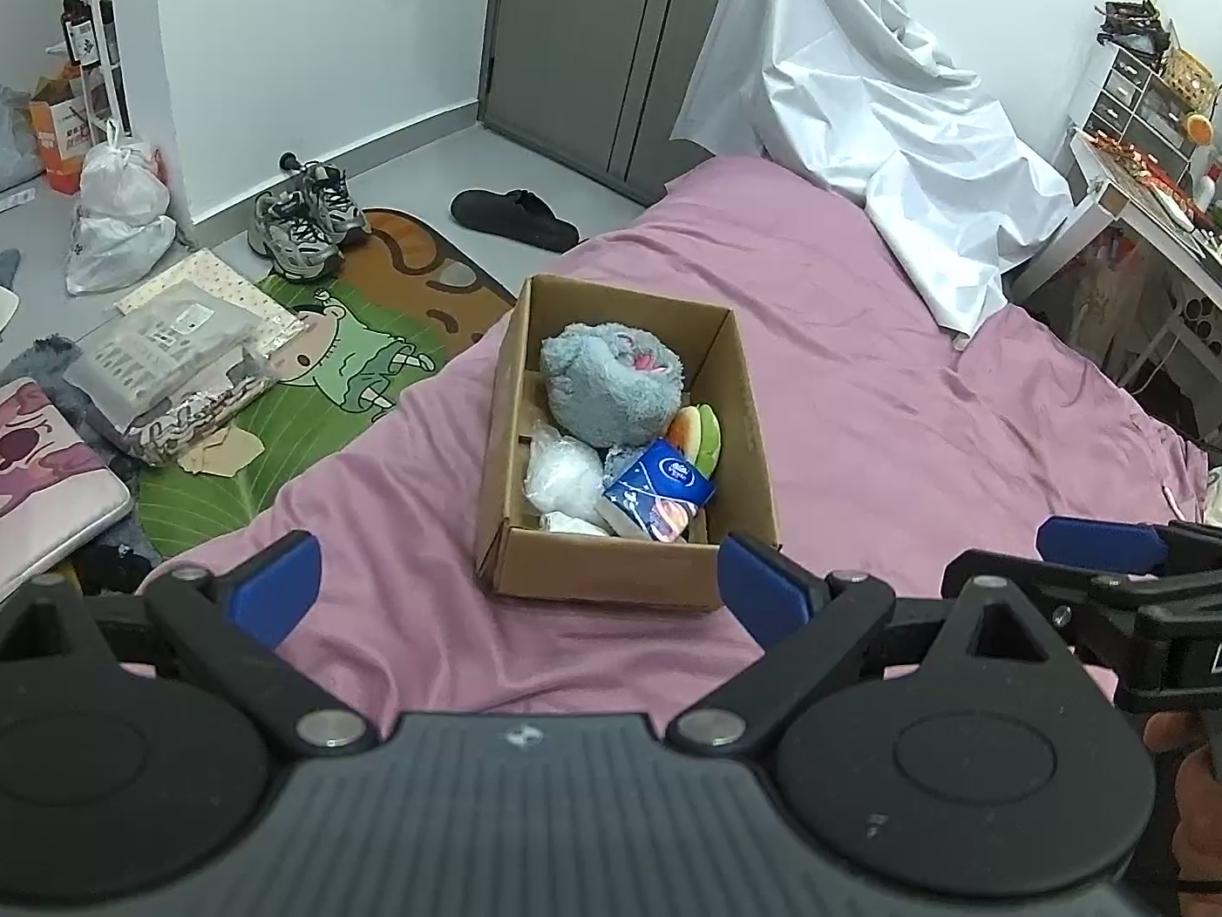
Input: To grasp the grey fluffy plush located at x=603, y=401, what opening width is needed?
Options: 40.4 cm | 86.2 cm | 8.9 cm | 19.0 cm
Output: 8.9 cm
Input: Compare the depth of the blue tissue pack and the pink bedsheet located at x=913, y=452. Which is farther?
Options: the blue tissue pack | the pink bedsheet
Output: the pink bedsheet
